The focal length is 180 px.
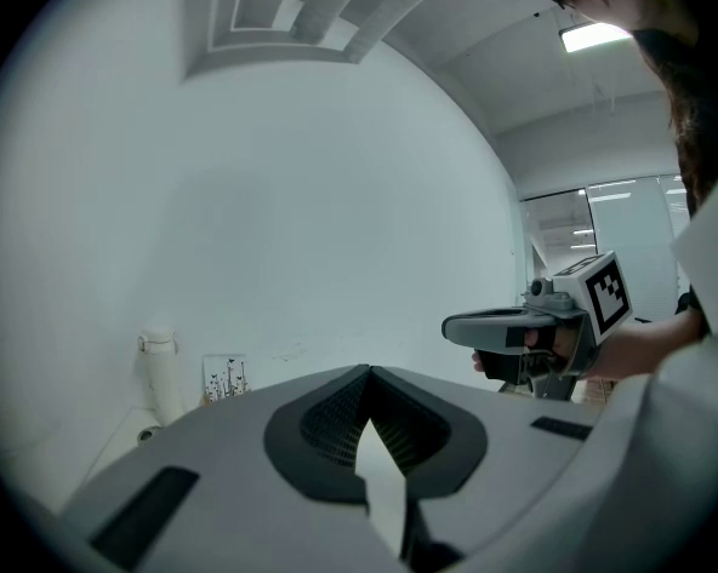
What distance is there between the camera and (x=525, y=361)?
0.156 metres

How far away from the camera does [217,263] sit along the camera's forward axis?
33.0cm

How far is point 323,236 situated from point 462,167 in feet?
3.289

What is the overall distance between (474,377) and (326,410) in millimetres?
1228

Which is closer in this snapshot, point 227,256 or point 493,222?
point 227,256

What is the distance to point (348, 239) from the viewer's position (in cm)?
48.8

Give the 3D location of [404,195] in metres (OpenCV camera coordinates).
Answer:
(0.161, -0.328, 0.601)

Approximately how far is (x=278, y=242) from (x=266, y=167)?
0.622ft

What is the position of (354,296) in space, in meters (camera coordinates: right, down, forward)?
(-0.012, 0.027, 0.500)

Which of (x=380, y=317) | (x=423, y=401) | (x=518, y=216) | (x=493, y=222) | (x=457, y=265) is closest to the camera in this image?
(x=423, y=401)

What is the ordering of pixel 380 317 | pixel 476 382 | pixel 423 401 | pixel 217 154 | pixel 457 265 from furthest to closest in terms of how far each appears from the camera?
1. pixel 476 382
2. pixel 457 265
3. pixel 380 317
4. pixel 217 154
5. pixel 423 401

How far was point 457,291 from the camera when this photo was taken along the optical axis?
0.787 metres

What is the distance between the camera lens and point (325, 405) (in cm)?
6.9

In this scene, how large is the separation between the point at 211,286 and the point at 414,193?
696 mm

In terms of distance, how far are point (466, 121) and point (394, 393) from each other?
1.847 m

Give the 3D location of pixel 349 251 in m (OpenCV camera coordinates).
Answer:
(-0.025, -0.096, 0.490)

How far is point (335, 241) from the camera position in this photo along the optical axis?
0.468 meters

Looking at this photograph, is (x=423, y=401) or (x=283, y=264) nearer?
(x=423, y=401)

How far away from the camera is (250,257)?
0.364 meters

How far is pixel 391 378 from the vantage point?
8.8 centimetres

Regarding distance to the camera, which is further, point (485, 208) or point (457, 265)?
point (485, 208)

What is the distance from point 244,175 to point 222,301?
0.285 metres

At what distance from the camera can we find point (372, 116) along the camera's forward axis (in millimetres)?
524
